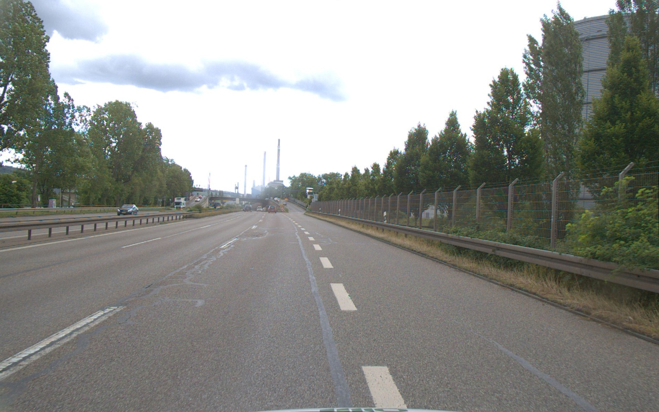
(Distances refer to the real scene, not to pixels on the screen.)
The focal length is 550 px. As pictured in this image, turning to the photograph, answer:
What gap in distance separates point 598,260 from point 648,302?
0.92 metres

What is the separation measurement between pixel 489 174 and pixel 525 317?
16.6 metres

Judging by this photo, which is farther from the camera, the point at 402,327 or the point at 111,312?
the point at 111,312

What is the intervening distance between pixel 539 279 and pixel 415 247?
29.9ft

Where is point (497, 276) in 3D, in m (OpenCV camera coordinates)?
(3.50, 1.52, 11.92)

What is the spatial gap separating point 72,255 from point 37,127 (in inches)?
2128

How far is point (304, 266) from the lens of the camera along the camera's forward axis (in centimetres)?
1439

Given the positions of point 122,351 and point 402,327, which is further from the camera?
point 402,327

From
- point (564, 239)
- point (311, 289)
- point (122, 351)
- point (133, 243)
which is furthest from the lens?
point (133, 243)

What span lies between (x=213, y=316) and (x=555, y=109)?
35.6 meters

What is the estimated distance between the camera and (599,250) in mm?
7595

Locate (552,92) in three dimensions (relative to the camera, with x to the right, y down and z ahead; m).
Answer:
(15.20, -7.36, 38.77)

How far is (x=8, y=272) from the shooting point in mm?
12318

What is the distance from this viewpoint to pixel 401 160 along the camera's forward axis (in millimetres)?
38618

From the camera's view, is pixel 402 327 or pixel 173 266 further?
pixel 173 266

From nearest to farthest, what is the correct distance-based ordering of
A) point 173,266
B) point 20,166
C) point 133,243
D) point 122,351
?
point 122,351
point 173,266
point 133,243
point 20,166

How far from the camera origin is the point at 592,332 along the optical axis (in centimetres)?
696

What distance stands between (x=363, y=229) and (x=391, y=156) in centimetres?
1300

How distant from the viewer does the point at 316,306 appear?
8.67 meters

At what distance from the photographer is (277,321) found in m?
7.36

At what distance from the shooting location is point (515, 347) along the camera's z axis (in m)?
6.20

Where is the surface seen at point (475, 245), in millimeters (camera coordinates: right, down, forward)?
(3824, 1111, 15082)

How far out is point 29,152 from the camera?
246 ft
